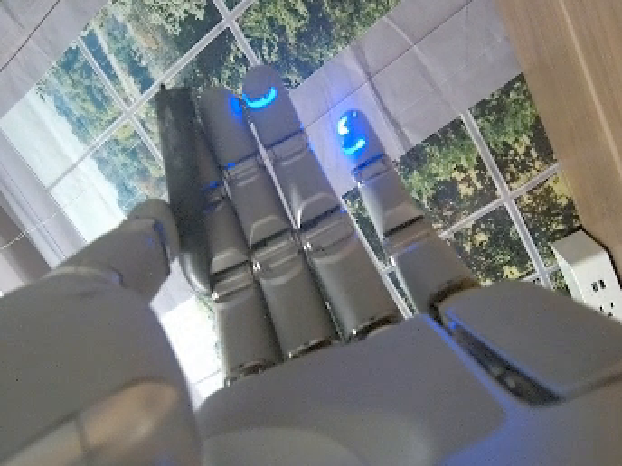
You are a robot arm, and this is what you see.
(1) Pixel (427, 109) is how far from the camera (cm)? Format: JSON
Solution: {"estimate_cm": 55.6}
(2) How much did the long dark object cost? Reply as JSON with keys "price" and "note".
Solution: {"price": null, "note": "The price can't be told from the photo."}
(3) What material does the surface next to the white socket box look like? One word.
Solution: Wood
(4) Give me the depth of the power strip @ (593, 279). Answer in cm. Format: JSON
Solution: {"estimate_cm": 53.6}
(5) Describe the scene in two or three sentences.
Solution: A pale robotic hand with jointed fingers reaches up into view, with a long dark object between its fingers and another pale, finger-like part at the left. Blue light glows on some of the fingertips. Behind it are pale fabric-like surfaces, window panes showing green trees, a wooden-looking surface and a white box with sockets.
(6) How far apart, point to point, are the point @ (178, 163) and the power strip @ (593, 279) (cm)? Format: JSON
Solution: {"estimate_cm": 58.4}
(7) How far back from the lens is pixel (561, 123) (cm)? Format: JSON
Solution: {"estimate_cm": 48.0}
